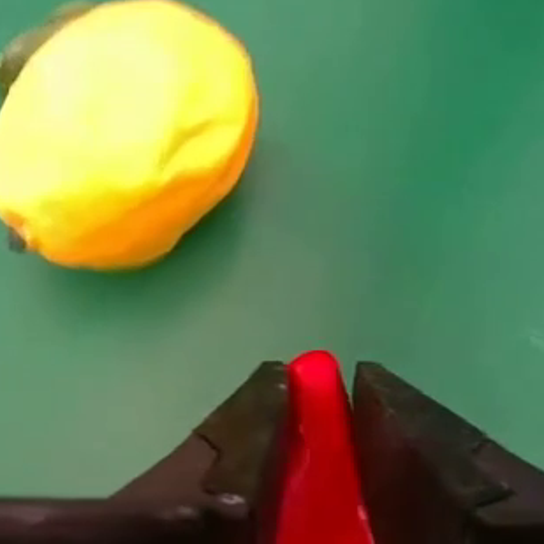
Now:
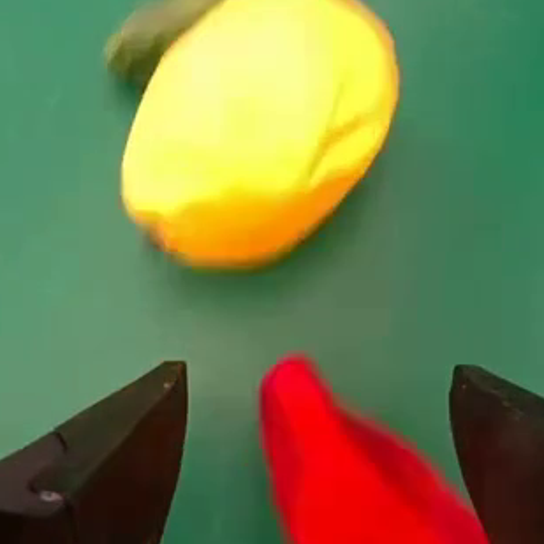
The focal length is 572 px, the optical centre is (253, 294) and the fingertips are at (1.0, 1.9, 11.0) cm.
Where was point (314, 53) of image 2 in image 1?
[165, 59]
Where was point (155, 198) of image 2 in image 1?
[14, 191]
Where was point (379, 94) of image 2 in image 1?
[232, 99]
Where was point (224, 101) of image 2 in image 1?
[79, 100]
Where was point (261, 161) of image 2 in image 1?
[114, 157]
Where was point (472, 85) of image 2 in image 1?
[341, 112]
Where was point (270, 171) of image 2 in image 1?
[122, 167]
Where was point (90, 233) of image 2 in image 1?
out of view
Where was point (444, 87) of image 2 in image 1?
[315, 113]
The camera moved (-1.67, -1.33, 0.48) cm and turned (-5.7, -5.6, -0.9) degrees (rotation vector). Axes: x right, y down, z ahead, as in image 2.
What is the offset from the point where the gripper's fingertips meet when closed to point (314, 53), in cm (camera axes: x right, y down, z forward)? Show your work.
Same point in image 1: (165, 59)
Lens distortion: small
With the camera's turn undone = (165, 59) rotated by (5.7, 5.6, 0.9) degrees = (223, -9)
Shift in x = 223 - 314 = -91 px
Pixels from centre = 223 - 253 = -30 px
Depth = (focal length * move right - pixels from centre * move ahead) / shift = (572 * (-1.67) - (-30) * 0.48) / (-91) = (-955.24 - (-14.4)) / (-91) = -940.84 / (-91) = 10.3 cm
Right of the camera = (x - centre x) * depth / focal length = (314 - 253) * 10.3 / 572 = 1.1 cm
Down from the camera = (y - centre y) * depth / focal length = (53 - 294) * 10.3 / 572 = -4.3 cm
Offset = (right, down, depth) - fingertips = (1.1, -4.3, 10.3) - (1.0, 1.9, 11.0) = (0.1, -6.2, -0.7) cm
Between the fingers? no
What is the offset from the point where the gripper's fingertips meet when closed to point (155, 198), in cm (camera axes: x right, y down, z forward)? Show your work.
Same point in image 1: (14, 191)
Lens distortion: small
With the camera's turn undone = (14, 191) rotated by (5.7, 5.6, 0.9) degrees = (75, 132)
Shift in x = 75 - 155 = -80 px
Pixels from centre = 75 - 253 = -178 px
Depth = (focal length * move right - pixels from centre * move ahead) / shift = (572 * (-1.67) - (-178) * 0.48) / (-80) = (-955.24 - (-85.44)) / (-80) = -869.8 / (-80) = 10.9 cm
Right of the camera = (x - centre x) * depth / focal length = (155 - 253) * 10.9 / 572 = -1.9 cm
Down from the camera = (y - centre y) * depth / focal length = (198 - 294) * 10.9 / 572 = -1.8 cm
Offset = (right, down, depth) - fingertips = (-1.9, -1.8, 10.9) - (1.0, 1.9, 11.0) = (-2.9, -3.7, -0.1) cm
Between the fingers? no
